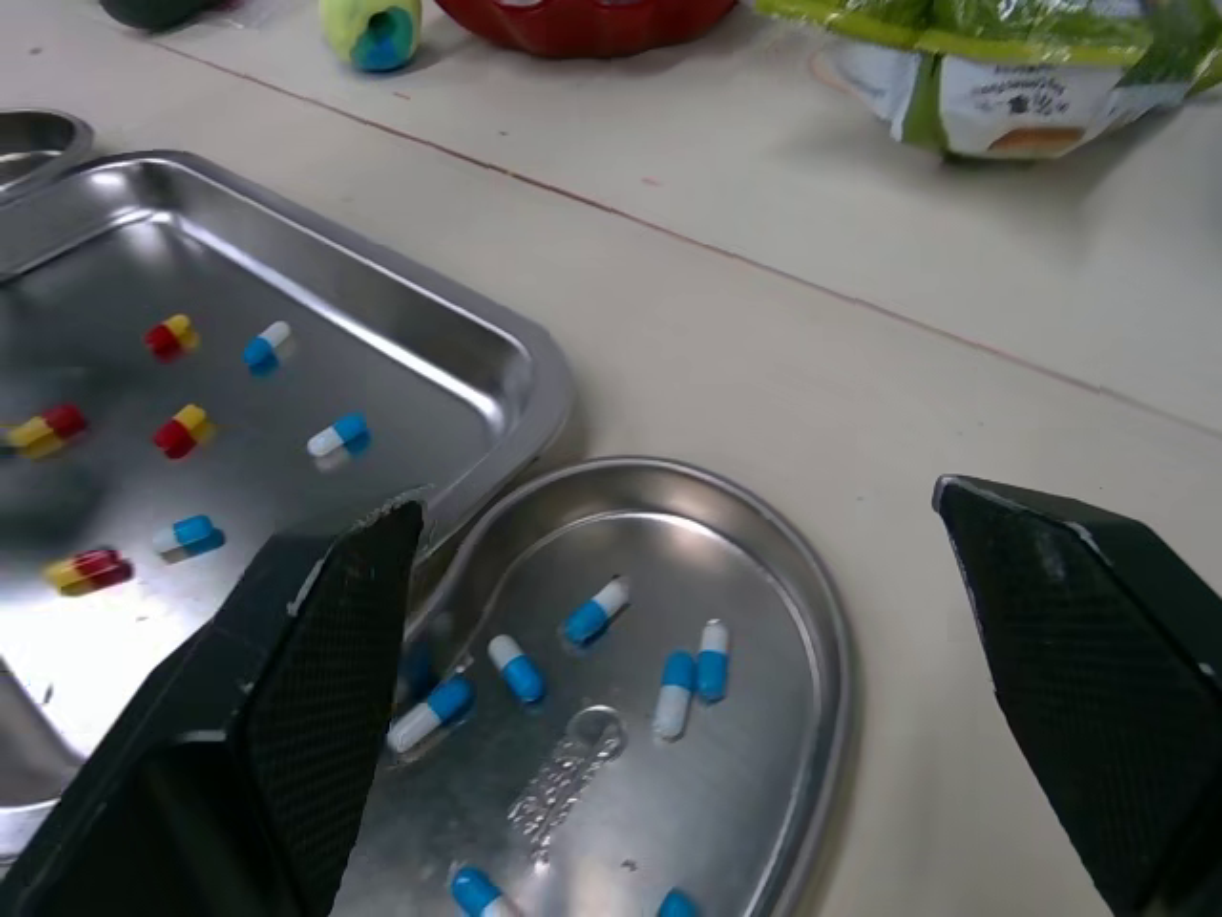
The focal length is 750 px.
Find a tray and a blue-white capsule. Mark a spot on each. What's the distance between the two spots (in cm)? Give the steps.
Tray: at (715, 812), depth ≈ 16.9 cm
Blue-white capsule: at (680, 667), depth ≈ 19.1 cm
Offset across the image ≈ 2.8 cm
Depth offset = 19.1 − 16.9 = 2.2 cm
Total distance = √(offset across the image² + depth offset²) = √(2.8² + 2.2²) = 3.6 cm
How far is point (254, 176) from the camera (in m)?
0.379
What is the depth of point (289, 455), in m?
0.255
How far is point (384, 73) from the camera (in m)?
0.456
